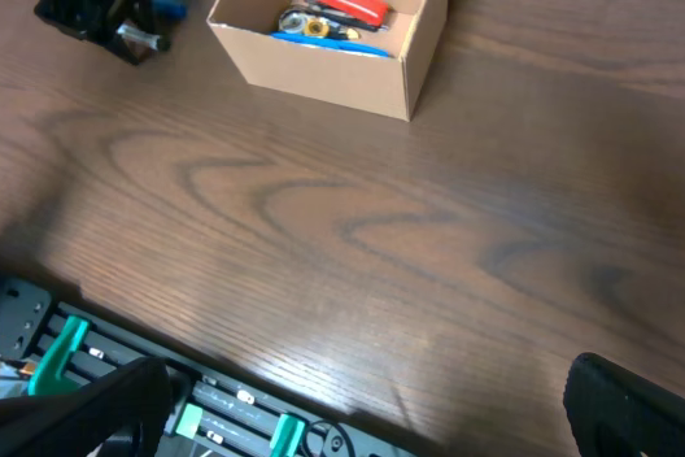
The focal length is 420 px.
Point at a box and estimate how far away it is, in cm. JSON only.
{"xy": [369, 83], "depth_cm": 38.9}
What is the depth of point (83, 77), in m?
0.51
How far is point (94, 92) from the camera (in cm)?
50.5
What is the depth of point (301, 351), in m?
0.39
